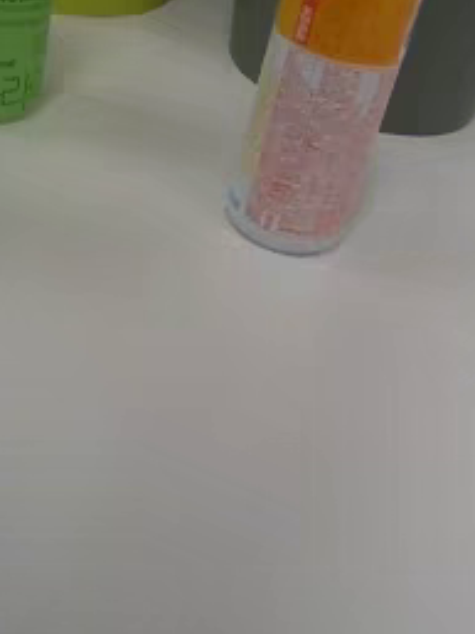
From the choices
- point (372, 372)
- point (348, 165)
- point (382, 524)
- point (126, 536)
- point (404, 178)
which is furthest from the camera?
point (404, 178)

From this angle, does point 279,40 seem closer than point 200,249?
Yes

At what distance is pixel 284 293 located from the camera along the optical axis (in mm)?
380

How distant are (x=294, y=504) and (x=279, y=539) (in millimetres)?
15

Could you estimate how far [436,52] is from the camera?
1.651 ft

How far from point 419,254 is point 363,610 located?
20.2 centimetres

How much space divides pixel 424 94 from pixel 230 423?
0.28 meters

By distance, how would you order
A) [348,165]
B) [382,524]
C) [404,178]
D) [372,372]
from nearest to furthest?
[382,524] → [372,372] → [348,165] → [404,178]

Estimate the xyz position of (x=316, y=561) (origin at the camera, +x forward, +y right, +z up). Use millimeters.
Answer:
(276, 22, -69)

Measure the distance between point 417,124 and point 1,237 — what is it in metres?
0.26

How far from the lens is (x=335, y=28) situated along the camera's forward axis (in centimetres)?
34.3

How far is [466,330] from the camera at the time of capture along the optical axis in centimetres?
38.9

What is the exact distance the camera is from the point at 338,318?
37.6cm

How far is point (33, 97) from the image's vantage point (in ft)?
1.48

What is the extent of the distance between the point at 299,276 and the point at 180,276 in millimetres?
51

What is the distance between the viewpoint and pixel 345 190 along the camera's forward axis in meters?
0.39

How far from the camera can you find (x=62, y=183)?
1.343 ft

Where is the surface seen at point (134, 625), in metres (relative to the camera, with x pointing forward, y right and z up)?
(0.247, -0.026, -0.077)

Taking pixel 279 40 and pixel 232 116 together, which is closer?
pixel 279 40

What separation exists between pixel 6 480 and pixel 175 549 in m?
0.05

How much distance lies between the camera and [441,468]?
320mm

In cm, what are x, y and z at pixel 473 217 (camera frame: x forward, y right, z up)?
(47.3, 11.7, 5.0)

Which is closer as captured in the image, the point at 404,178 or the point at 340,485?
the point at 340,485
